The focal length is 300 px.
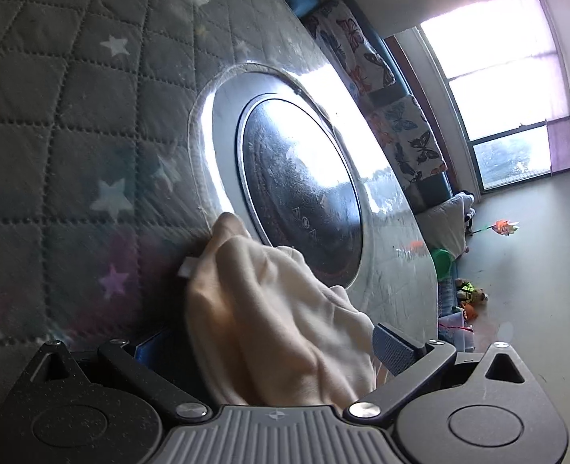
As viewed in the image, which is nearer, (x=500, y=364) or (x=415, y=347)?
(x=500, y=364)

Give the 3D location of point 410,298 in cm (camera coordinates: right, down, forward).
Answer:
(24.2, 12.4, 52.6)

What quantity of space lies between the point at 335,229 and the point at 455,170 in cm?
294.8

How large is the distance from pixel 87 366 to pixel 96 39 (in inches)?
7.78

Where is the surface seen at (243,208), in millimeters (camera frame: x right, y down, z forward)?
(-32, -18, 225)

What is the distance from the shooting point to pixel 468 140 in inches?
97.24

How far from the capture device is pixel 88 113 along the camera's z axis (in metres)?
0.132

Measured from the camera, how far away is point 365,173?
475 millimetres

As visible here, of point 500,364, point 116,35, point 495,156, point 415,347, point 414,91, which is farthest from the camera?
point 495,156

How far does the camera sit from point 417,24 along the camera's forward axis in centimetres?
138.3

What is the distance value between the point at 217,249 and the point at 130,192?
60 millimetres

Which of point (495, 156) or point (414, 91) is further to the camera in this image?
point (495, 156)

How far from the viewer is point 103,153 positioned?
137mm

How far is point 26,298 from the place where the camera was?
9.0 cm

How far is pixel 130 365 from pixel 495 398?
0.104 metres

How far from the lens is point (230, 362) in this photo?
0.429ft

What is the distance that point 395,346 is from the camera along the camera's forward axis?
0.110m
